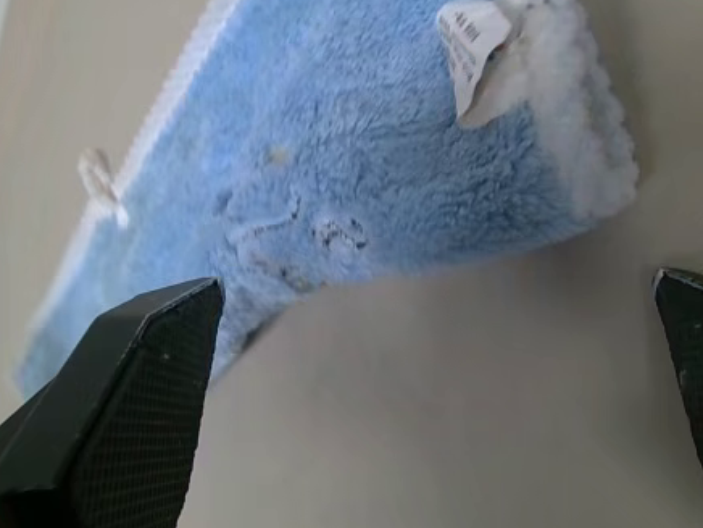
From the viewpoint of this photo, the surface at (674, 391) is 9 cm away.
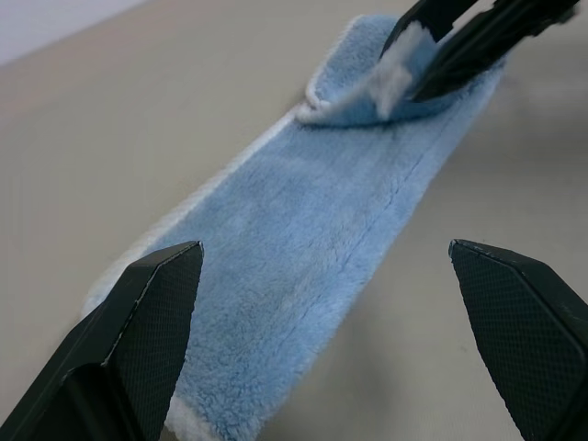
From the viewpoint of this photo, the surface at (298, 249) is 17 cm away.
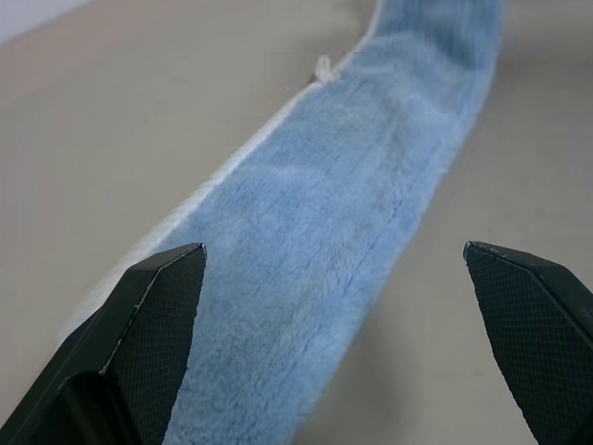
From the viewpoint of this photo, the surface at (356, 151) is 20 cm away.
